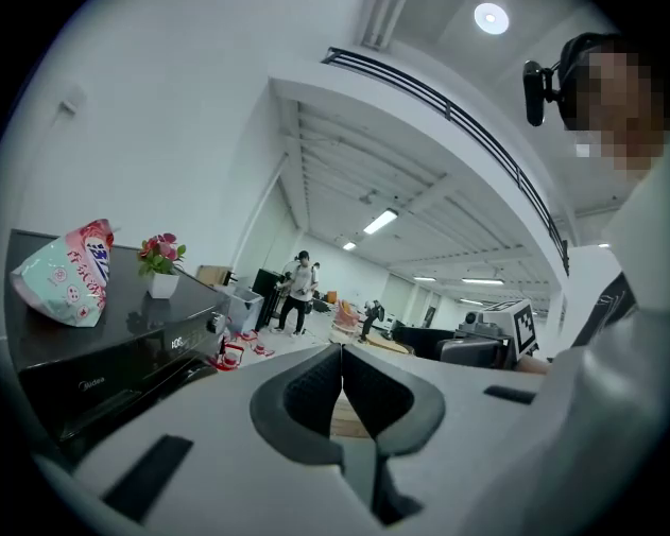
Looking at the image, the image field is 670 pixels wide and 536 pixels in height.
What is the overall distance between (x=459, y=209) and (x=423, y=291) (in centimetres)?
353.3

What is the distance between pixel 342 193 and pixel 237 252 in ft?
6.911

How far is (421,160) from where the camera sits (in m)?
1.468

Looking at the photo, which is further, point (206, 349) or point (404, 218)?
point (404, 218)

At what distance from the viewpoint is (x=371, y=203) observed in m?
2.139

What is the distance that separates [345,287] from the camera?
16.914 ft

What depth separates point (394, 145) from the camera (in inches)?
56.82

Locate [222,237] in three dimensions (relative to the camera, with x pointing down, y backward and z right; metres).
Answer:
(-0.320, -1.453, -1.165)

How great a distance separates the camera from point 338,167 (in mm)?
2201

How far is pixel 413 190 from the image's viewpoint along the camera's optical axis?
2018mm

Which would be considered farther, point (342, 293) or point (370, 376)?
point (342, 293)

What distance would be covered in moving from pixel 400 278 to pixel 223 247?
15.965ft

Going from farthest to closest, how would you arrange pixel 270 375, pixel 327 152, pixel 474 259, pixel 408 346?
1. pixel 474 259
2. pixel 327 152
3. pixel 408 346
4. pixel 270 375

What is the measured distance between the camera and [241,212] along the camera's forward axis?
162.2cm

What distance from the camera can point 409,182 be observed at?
74.43 inches

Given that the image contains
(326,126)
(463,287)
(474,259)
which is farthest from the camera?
(463,287)

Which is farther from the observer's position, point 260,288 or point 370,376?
point 260,288

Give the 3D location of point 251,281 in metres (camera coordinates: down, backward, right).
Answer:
(0.284, -3.084, -1.728)

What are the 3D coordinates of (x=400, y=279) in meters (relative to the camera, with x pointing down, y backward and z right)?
(0.383, -5.003, 2.151)

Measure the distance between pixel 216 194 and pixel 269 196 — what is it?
141.0 centimetres

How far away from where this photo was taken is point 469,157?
1.016m

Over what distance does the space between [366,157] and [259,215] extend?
1802mm

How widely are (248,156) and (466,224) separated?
3.070 m
